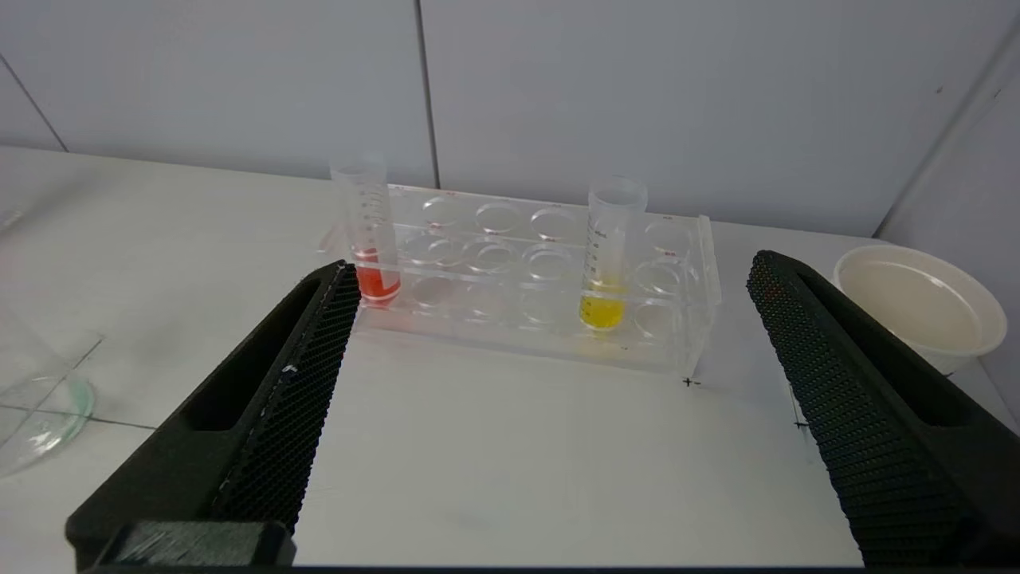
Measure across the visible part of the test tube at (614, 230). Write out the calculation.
Physical size: about 9.3 cm
Opposite edges: (607, 329), (619, 177)
Size in pixels = sqrt((619 - 607)^2 + (329 - 177)^2) = 152 px
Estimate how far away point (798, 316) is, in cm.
10.2
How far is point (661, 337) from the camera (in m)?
0.35
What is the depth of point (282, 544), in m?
0.06
